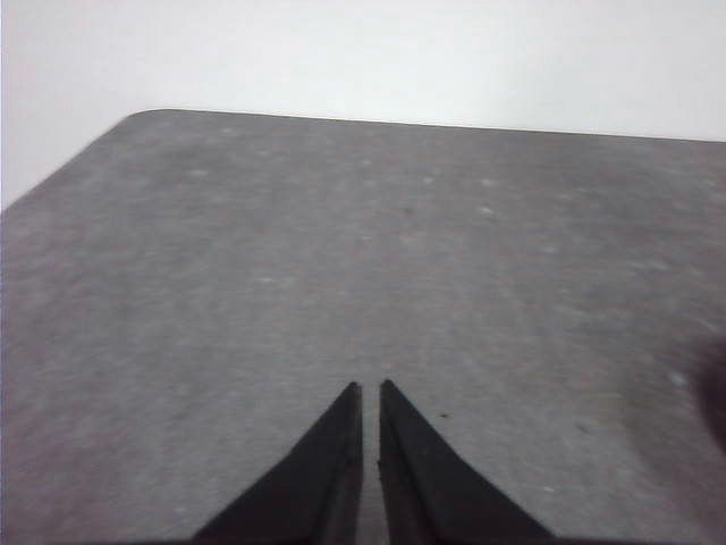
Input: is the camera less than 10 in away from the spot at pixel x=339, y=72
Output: No
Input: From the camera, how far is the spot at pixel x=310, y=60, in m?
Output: 0.663 m
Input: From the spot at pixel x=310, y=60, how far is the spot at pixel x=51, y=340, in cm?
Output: 48.8 cm
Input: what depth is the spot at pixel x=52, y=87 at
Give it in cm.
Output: 66.5 cm
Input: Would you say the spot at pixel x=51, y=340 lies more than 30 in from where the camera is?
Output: No
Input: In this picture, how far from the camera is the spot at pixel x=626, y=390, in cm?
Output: 30.0 cm
